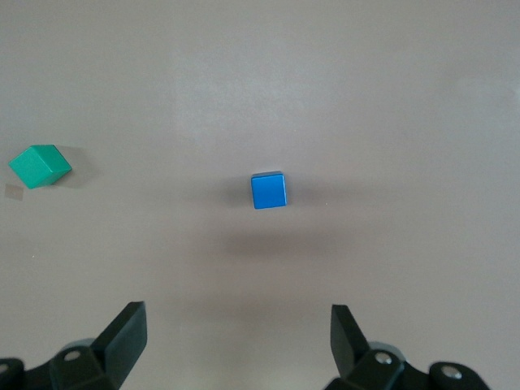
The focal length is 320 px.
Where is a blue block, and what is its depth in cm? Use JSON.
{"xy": [268, 186], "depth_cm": 47.9}
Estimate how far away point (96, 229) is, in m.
0.540
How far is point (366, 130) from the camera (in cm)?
50.8
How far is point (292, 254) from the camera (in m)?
0.549
